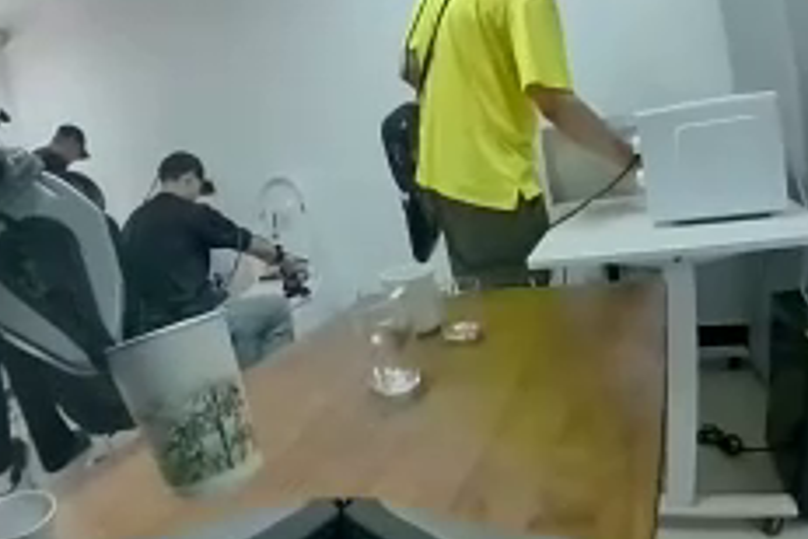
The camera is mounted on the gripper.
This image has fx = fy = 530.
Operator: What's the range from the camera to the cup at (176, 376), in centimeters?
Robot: 25.5
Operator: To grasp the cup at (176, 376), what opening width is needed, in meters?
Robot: 0.057
